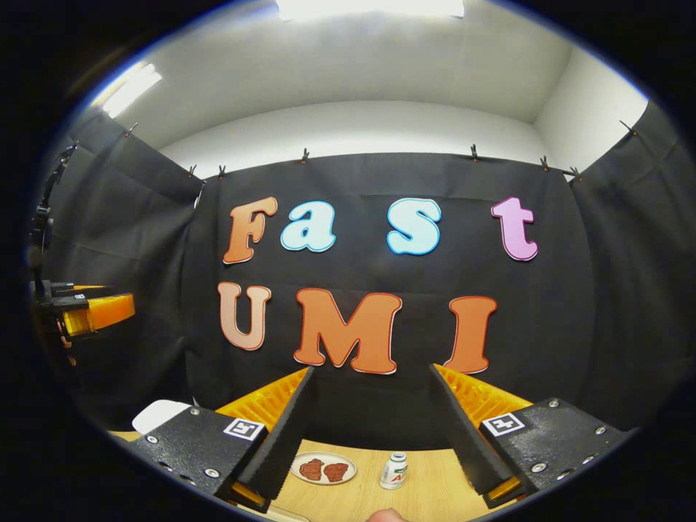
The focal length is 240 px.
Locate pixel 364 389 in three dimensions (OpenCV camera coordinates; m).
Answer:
(0.045, 0.488, 0.665)

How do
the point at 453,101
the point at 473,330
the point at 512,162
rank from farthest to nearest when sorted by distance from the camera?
the point at 453,101, the point at 512,162, the point at 473,330

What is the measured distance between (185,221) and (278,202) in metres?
0.64

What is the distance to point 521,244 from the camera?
65.9 centimetres

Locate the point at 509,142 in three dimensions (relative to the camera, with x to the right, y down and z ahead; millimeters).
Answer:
(1070, -940, 1096)

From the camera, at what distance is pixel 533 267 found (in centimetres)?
62.3

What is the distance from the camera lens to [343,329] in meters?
0.73

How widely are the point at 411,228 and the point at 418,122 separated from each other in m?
1.06

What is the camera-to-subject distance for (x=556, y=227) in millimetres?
637

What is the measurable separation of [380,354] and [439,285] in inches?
12.43

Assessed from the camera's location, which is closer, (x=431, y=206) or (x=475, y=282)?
(x=475, y=282)

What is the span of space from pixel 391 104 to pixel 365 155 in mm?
933

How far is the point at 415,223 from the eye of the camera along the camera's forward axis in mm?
776

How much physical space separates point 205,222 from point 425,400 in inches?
53.31

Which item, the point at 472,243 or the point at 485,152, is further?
the point at 485,152

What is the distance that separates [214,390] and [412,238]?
1.24 metres

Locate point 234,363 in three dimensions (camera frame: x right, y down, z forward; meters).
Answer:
(-0.516, 0.506, 0.848)

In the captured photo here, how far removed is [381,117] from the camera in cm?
129.5

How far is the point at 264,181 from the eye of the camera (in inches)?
40.92

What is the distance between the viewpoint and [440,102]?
52.56 inches

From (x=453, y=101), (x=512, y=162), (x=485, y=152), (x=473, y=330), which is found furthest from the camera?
(x=453, y=101)

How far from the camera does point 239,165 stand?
1290 mm

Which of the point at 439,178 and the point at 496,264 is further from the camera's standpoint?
the point at 439,178
